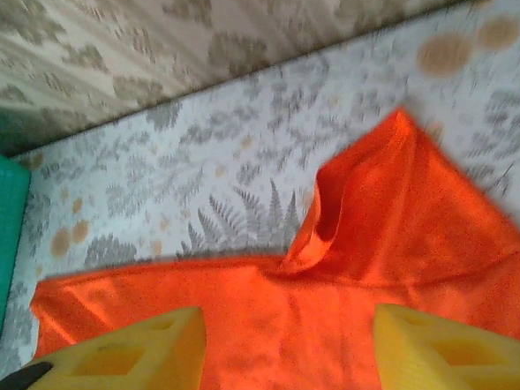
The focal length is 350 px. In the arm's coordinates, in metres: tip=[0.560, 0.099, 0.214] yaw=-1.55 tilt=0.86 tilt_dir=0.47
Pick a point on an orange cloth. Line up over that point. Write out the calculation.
Orange cloth: pixel (399, 230)
Spot straight below the gripper: (400, 307)
Error right in the image ~ 0.006 m
Error up in the image ~ 0.056 m
Image right, in the arm's axes = (cos(yaw), sin(yaw)) = (cos(-1.55), sin(-1.55)) = (0.021, -1.000)
Image up, in the arm's axes = (-sin(yaw), cos(yaw)) = (1.000, 0.021)
Move = error right * image right + error up * image up = 0.006 * (0.021, -1.000) + 0.056 * (1.000, 0.021) = (0.056, -0.005) m
Goal = tip + move = (0.560, 0.099) + (0.056, -0.005) = (0.616, 0.094) m
Distance to move = sqrt(0.056**2 + (-0.005)**2) = 0.056 m
Lined up to begin with (within 0.02 m)? 0.056 >= 0.02, so no
